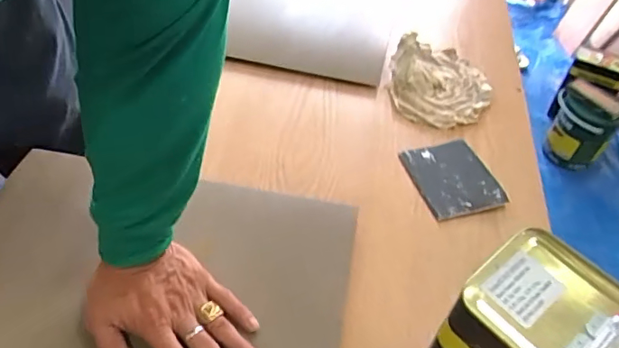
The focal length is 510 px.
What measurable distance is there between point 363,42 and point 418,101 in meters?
1.153

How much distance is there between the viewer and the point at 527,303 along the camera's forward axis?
304mm

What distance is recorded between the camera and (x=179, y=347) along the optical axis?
1.540ft

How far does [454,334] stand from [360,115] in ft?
1.615

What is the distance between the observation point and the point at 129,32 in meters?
0.327

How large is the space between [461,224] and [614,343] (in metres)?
0.351

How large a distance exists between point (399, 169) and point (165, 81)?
0.404 meters

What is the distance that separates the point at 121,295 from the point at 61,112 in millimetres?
344

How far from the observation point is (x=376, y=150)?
71.7 cm

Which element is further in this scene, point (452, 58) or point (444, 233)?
point (452, 58)

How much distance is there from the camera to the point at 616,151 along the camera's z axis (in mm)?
1525

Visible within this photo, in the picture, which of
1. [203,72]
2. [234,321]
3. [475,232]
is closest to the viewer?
[203,72]

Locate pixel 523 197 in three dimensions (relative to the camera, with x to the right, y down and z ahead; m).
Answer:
(0.284, 0.032, 0.679)

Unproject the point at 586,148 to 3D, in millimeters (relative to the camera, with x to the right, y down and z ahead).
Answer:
(766, -71, 1416)

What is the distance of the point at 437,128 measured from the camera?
2.453 ft

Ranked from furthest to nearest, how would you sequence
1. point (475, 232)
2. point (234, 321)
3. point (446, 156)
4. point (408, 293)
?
point (446, 156) → point (475, 232) → point (408, 293) → point (234, 321)

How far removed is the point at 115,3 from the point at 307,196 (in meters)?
0.382

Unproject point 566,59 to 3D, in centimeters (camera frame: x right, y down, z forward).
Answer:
(90.0, -40.3, 179.8)

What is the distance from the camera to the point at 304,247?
24.39 inches

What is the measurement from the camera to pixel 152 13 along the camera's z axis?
0.316 metres

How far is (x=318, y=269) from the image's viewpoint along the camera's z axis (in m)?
0.597

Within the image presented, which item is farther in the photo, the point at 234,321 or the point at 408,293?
the point at 408,293
